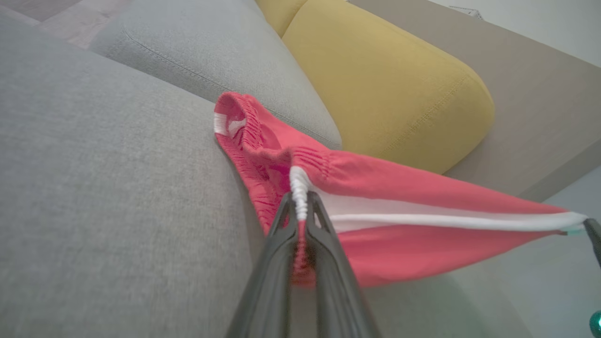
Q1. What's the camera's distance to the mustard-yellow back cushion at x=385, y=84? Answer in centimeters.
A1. 64.3 centimeters.

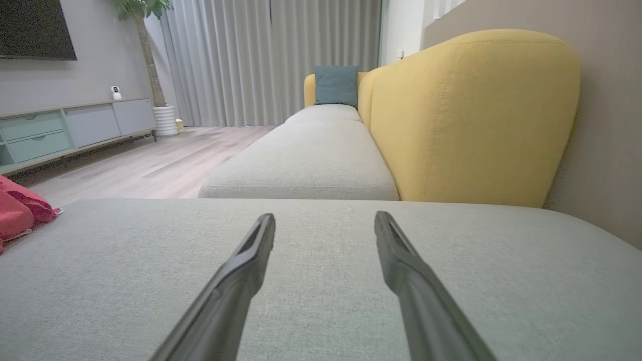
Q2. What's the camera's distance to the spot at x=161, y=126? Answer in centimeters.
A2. 304.8 centimeters.

